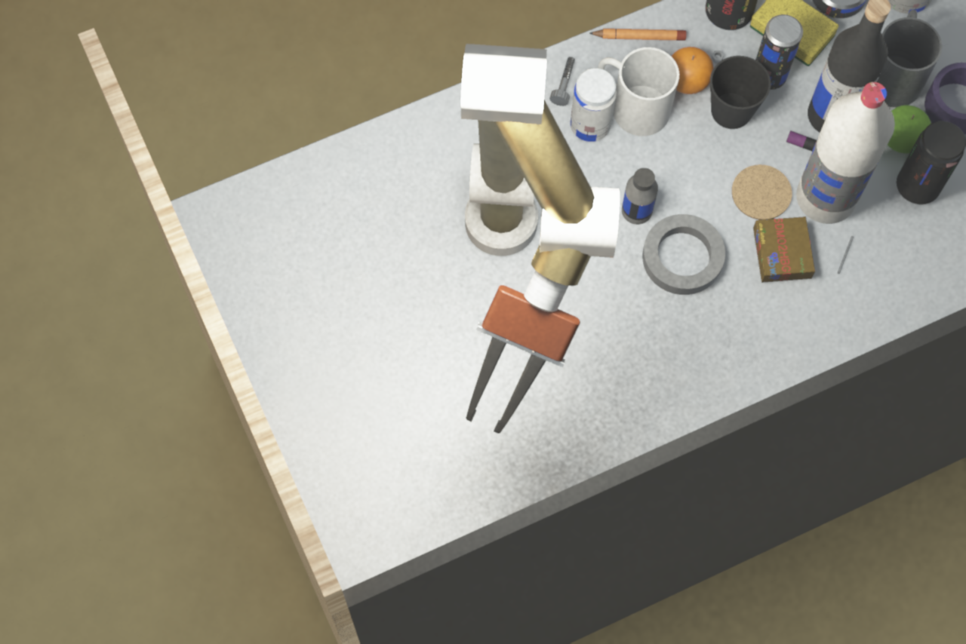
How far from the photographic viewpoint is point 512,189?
223.9 centimetres

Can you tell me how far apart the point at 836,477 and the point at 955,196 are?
45.5 cm

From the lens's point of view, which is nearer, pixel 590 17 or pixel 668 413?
pixel 668 413

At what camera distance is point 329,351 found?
235.9cm

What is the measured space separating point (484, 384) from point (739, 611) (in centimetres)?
104.0

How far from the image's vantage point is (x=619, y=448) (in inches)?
91.03

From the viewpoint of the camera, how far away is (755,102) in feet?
8.114

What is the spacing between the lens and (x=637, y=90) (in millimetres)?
2507

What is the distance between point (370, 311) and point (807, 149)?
682mm

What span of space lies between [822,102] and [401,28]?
1.103 metres

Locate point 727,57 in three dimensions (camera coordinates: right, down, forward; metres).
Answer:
(0.352, -0.381, 2.433)

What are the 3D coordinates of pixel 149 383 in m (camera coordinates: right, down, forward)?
(-0.596, 0.110, 3.014)

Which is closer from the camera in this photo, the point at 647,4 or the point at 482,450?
the point at 482,450

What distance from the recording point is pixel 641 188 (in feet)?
7.678

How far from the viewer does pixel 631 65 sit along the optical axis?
2.439 m

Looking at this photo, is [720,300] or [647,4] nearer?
[720,300]

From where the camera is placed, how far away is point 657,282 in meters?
2.389

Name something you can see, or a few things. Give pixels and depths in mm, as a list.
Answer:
- can (779, 47): 2395 mm
- sponge (809, 21): 2520 mm
